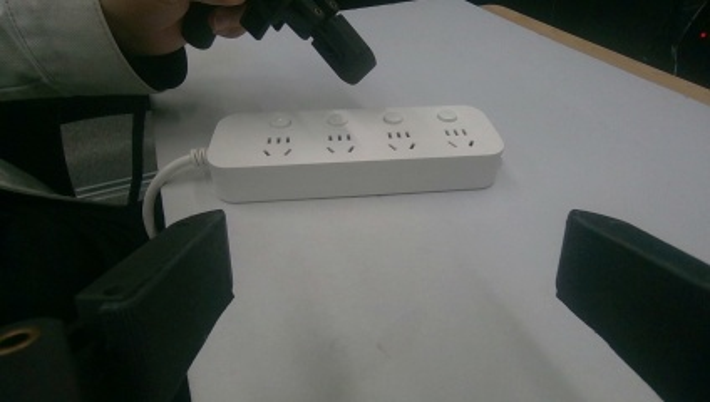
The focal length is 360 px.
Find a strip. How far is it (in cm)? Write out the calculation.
Position in the image: (355, 158)
Endpoints: (155, 181), (496, 131)
Span in pixels = √((496 - 155)² + (181 - 131)²) = 345 px
Real span ≈ 24.2 cm
Depth = focal length × real span / span in pixels = 360 × 24.2 / 345 = 25.3 cm
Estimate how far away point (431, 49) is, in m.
0.452
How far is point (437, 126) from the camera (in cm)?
26.5
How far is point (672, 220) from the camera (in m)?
0.244
